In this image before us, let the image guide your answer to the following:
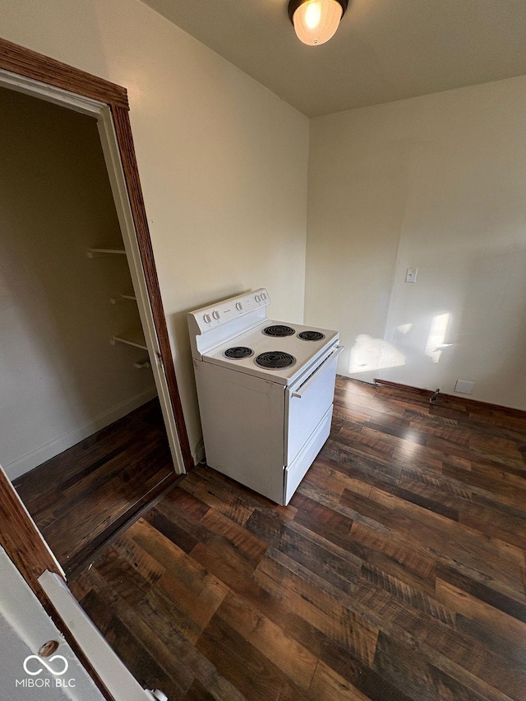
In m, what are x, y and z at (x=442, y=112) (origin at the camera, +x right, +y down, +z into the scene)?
(1.25, -1.65, 1.94)

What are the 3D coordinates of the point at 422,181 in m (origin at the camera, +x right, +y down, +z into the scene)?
(1.23, -1.30, 2.14)

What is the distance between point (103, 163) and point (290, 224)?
1482mm

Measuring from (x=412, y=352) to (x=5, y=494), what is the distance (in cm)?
283

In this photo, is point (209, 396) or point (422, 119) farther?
point (422, 119)

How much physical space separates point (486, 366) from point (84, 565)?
3068 millimetres

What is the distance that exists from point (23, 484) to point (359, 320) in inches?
116

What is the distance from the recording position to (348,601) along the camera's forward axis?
4.06 feet

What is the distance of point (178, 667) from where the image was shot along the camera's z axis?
3.47 ft

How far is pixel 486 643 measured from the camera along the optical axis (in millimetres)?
1110

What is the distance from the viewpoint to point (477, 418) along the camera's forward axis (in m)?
2.33

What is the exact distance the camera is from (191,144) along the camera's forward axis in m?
1.47

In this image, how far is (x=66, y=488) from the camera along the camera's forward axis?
1794 millimetres

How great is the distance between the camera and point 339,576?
1.32 metres

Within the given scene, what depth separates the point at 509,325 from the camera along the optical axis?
2172 mm

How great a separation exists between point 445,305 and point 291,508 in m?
2.02

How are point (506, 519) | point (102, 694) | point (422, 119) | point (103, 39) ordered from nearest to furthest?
1. point (102, 694)
2. point (103, 39)
3. point (506, 519)
4. point (422, 119)

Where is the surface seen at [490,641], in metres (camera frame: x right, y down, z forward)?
(0.91, 1.17, 1.12)

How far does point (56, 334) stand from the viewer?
1.95m

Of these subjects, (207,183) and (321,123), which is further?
(321,123)

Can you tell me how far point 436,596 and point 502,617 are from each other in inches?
9.9

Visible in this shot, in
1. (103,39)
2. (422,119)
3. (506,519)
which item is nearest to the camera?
(103,39)

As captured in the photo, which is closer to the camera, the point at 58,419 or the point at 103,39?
the point at 103,39
